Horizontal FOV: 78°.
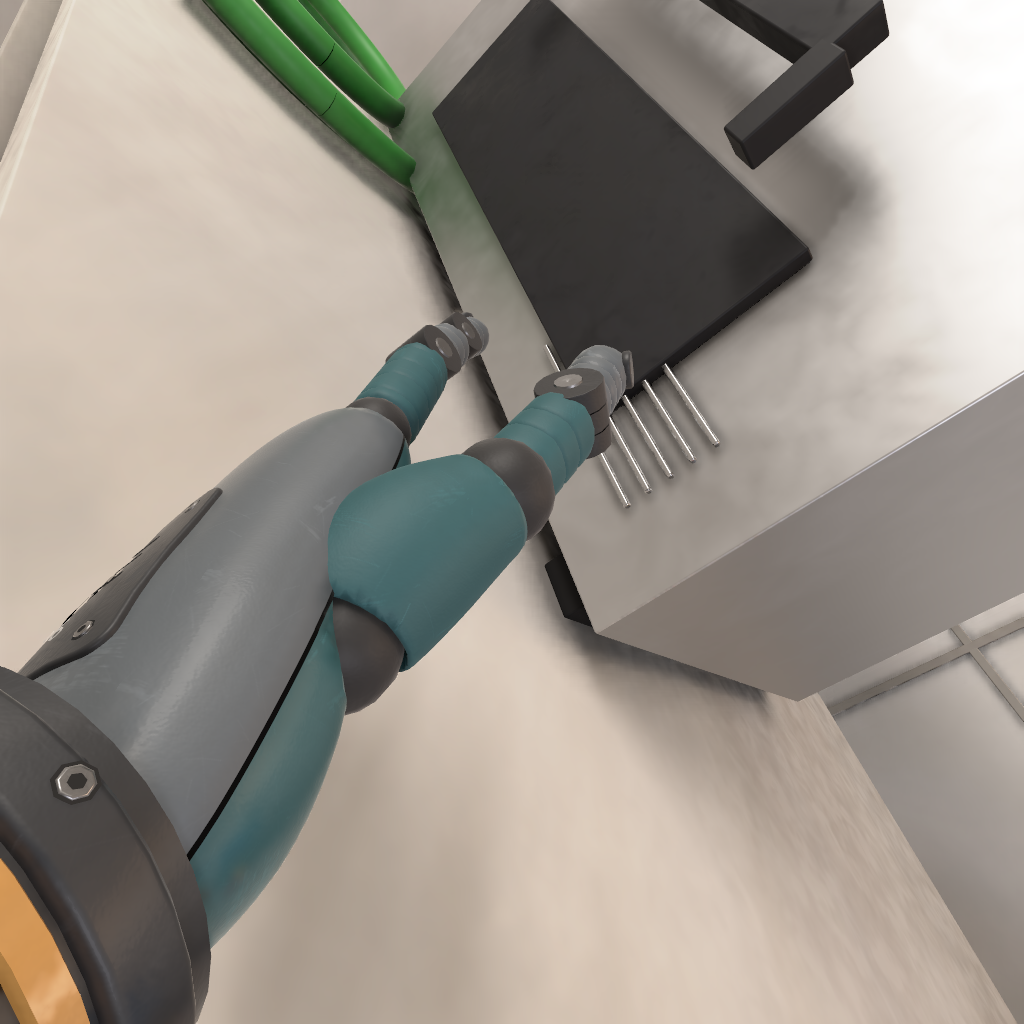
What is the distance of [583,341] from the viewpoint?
0.504m

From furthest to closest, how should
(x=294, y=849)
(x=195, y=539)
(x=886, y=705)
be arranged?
(x=886, y=705) → (x=294, y=849) → (x=195, y=539)

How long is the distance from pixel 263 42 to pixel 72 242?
488mm

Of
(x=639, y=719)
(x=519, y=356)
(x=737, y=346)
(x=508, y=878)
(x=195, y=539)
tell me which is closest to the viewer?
(x=195, y=539)

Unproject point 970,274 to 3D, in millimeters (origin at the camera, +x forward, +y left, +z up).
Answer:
(354, -258, 134)

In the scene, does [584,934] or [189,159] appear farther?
[189,159]

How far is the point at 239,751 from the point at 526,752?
0.957 feet

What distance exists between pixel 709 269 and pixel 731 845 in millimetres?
427

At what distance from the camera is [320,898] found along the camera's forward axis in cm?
20.8

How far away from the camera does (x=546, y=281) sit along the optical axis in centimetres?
55.5

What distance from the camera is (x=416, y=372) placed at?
0.160 metres

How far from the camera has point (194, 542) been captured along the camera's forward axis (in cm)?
9.3

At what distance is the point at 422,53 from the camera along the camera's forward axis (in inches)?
75.26

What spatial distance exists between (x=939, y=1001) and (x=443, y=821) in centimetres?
70.2

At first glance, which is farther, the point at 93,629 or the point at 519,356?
the point at 519,356

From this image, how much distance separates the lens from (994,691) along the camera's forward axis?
1.186m

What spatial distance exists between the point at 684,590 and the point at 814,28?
35.3 centimetres

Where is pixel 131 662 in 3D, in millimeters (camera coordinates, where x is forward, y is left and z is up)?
(75, 45, -18)

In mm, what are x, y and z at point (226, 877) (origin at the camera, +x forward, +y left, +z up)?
(70, 32, -41)

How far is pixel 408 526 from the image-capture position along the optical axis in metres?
0.102

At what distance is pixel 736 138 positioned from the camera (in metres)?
0.393

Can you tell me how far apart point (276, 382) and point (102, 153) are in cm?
16.4

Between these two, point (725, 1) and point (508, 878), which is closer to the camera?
point (508, 878)
